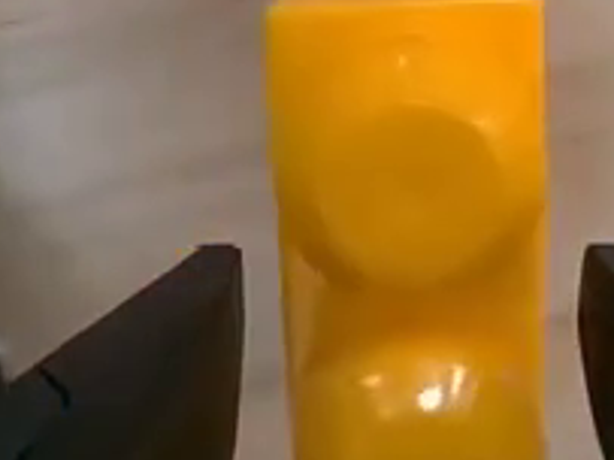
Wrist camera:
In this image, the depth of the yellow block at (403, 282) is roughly 0.10 m.
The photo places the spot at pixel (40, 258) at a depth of 0.16 m.
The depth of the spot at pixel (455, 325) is 0.10 m.
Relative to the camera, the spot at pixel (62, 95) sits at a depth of 0.15 m.
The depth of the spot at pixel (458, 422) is 0.10 m.
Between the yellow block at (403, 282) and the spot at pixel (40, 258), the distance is 0.08 m.
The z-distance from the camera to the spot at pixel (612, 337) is 0.10 m.
